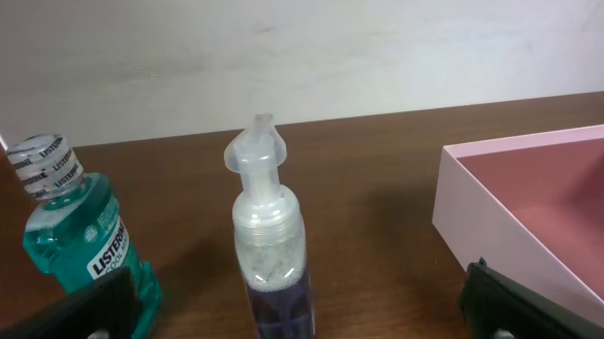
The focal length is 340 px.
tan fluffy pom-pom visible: no
camera depth of the teal mouthwash bottle: 20.7 cm
